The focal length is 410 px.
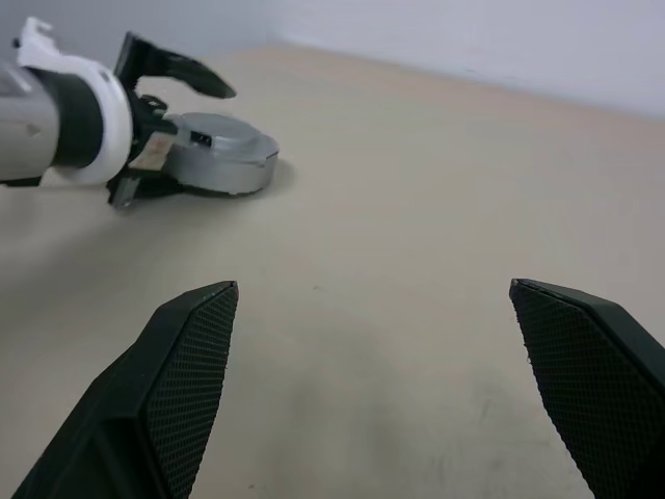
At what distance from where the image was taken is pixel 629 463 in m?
0.06

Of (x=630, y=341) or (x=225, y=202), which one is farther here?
(x=225, y=202)

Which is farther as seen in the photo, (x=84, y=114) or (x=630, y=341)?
(x=84, y=114)

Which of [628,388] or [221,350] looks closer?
[628,388]

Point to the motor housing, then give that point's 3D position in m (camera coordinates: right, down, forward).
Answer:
(224,156), at (-0.069, -0.063, 0.274)

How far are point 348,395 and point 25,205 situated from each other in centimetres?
25.8

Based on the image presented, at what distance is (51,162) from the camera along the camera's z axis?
7.88 inches

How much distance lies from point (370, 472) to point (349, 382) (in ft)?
0.12

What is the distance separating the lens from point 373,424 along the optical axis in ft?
0.53

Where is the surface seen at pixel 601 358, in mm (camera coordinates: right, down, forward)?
(47, 19, 70)

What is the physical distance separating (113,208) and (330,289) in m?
0.17

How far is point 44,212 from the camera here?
274 millimetres

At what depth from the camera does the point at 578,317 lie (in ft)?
0.25

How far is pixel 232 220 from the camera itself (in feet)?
0.93

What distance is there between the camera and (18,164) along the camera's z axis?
0.18 m

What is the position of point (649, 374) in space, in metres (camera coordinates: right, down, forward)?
(0.049, 0.019, 0.061)

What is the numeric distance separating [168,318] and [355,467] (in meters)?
0.11

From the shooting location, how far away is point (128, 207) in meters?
0.28
